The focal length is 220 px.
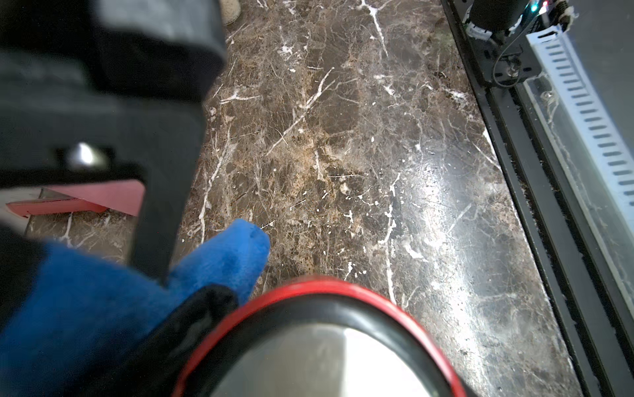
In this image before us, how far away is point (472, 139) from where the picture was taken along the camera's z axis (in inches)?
11.28

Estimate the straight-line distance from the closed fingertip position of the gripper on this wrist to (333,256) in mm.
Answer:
176

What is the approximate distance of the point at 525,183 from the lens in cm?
26.2

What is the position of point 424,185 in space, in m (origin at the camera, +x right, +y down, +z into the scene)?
(0.138, -0.014, 0.278)

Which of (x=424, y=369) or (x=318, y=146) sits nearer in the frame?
(x=424, y=369)

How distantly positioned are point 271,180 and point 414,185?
191mm

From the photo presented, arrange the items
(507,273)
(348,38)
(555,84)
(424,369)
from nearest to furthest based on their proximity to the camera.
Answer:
(424,369) < (507,273) < (555,84) < (348,38)

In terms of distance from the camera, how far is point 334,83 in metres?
0.35

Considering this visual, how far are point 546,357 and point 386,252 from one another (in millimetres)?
166

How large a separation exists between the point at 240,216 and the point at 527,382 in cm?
34.5

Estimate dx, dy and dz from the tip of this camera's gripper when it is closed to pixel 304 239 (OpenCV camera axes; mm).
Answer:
(-13, -1, 186)

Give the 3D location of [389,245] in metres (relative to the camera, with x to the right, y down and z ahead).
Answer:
(0.088, 0.054, 0.263)

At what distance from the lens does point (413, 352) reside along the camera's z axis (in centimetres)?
6.1

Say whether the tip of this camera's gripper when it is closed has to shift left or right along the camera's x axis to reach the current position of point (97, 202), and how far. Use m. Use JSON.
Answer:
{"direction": "left", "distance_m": 0.270}

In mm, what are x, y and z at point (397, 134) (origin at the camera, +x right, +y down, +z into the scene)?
(114, -81, 305)

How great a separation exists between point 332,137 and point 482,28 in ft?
0.84

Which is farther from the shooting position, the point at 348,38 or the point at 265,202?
the point at 348,38

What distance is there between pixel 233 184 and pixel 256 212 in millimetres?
57

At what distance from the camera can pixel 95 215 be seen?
1.141 ft

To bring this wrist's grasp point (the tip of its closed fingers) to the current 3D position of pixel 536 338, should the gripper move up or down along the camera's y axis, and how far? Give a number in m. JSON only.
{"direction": "down", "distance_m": 0.078}

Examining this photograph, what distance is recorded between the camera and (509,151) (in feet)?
0.92

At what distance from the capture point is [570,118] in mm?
270

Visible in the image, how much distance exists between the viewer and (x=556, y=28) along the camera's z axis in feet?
1.02

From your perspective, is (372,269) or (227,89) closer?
(372,269)

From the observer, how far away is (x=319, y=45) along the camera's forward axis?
379 millimetres

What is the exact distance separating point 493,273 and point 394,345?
248 mm

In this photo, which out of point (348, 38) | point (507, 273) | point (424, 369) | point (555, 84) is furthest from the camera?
point (348, 38)
